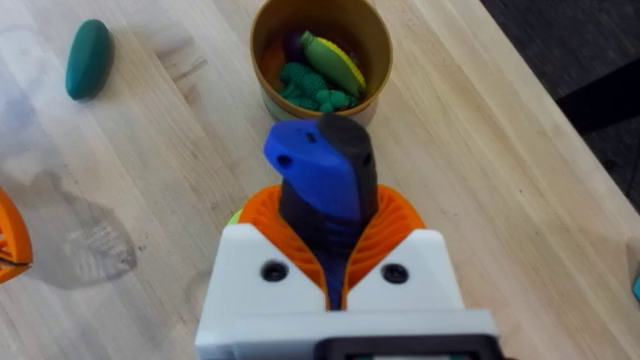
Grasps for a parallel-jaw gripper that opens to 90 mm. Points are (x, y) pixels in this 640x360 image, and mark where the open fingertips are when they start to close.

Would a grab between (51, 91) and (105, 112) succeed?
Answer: No

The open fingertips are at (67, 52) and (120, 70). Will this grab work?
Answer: Yes

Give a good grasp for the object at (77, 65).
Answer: [[47, 69], [136, 54]]

